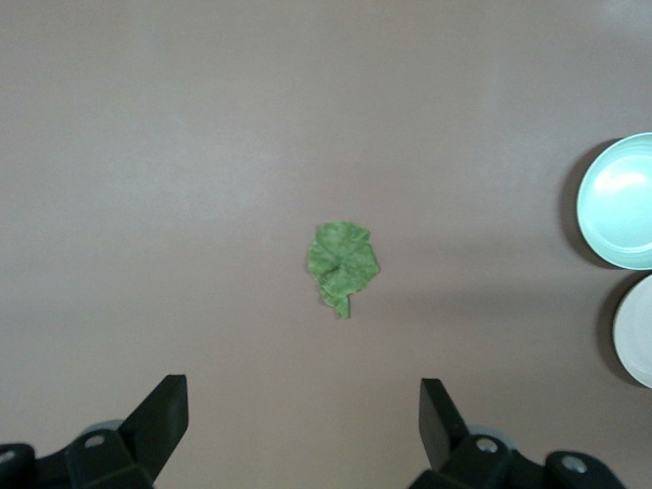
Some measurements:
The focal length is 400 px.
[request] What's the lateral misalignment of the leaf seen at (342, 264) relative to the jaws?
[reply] right by 1.2 in
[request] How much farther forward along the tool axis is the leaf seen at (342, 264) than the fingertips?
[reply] about 17.6 in
